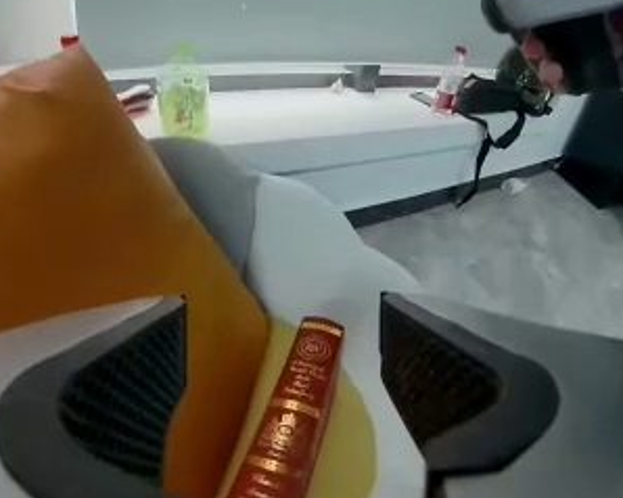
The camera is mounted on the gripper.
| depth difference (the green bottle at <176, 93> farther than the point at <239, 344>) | 7 cm. |
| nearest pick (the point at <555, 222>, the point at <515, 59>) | The point at <515, 59>. |
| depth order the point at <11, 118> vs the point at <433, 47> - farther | The point at <433, 47>. |
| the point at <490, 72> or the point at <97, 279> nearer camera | The point at <97, 279>. |
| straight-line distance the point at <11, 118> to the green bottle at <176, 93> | 37 cm. |
